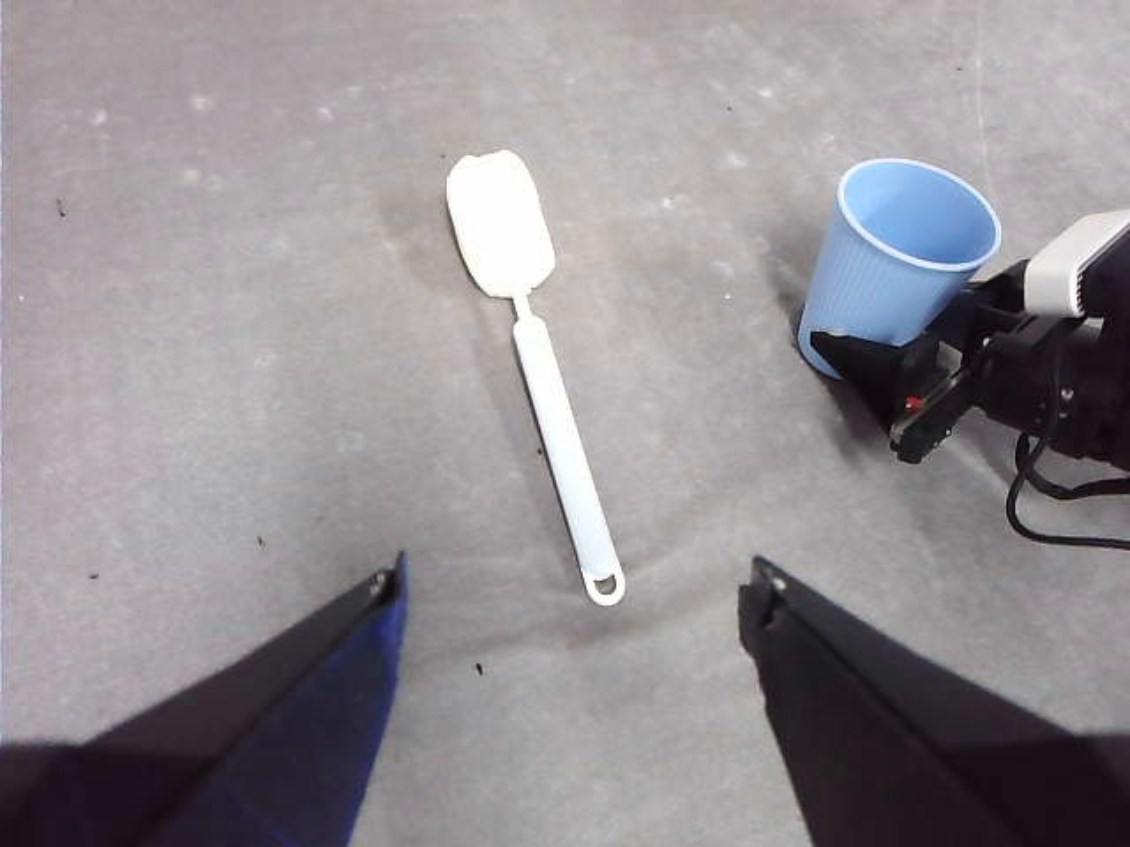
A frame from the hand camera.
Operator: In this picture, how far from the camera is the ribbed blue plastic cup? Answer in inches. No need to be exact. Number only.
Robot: 18
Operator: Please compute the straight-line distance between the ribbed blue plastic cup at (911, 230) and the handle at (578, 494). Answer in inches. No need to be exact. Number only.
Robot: 9
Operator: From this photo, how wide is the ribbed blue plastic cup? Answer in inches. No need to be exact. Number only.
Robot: 3
